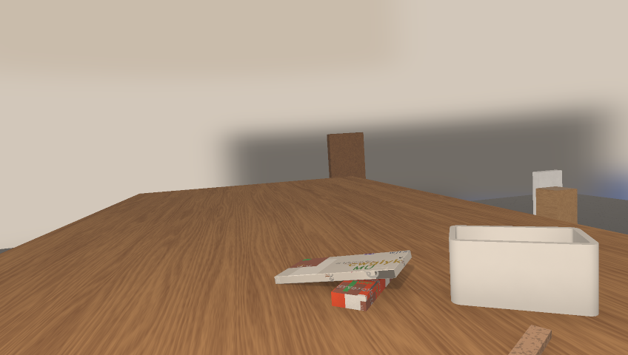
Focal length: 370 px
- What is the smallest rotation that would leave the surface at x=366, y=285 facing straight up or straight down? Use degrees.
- 0 degrees
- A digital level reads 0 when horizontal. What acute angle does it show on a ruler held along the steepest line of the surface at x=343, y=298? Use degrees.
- 90 degrees
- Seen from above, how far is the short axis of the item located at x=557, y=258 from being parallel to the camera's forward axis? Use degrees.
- 21 degrees
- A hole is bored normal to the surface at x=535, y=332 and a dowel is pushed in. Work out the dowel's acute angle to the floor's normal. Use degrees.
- 0 degrees
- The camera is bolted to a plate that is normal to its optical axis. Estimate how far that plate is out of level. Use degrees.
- 85 degrees
